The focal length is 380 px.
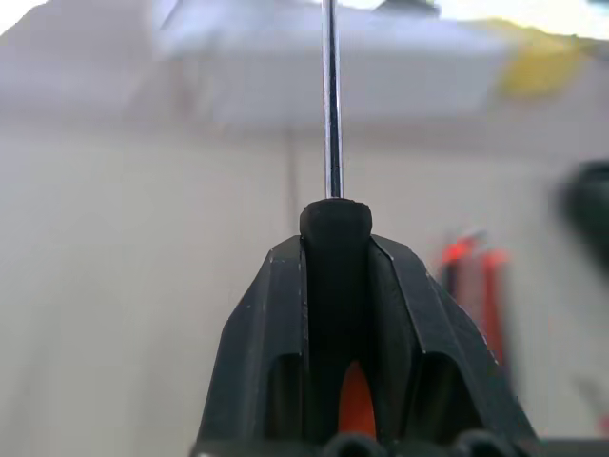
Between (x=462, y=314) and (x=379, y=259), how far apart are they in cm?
2.1

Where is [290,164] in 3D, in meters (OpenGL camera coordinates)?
(-0.009, 0.043, -0.240)

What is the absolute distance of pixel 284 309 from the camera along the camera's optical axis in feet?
0.216

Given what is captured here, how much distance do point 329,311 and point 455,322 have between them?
2.7cm

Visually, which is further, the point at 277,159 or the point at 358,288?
the point at 277,159

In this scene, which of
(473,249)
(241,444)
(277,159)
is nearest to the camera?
(241,444)

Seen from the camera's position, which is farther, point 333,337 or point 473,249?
point 473,249

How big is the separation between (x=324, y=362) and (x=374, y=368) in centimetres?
1.0

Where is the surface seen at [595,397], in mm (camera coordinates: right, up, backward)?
(131, -75, -168)

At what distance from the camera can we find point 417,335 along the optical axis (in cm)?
6.0

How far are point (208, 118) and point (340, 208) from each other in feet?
0.656

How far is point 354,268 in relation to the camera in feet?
0.280

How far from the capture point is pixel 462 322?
0.065 metres

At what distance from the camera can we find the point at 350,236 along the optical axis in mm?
88

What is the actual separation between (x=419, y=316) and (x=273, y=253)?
36 millimetres

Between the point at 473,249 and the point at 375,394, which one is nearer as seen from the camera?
the point at 375,394

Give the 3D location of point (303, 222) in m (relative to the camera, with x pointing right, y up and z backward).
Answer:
(0.000, 0.002, -0.092)

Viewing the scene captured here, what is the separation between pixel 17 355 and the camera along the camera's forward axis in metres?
0.136

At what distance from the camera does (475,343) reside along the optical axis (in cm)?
6.2

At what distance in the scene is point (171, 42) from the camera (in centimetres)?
22.5

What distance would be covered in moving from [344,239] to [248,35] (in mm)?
192

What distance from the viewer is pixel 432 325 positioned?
62mm

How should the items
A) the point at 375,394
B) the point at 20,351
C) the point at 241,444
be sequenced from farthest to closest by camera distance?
1. the point at 20,351
2. the point at 375,394
3. the point at 241,444
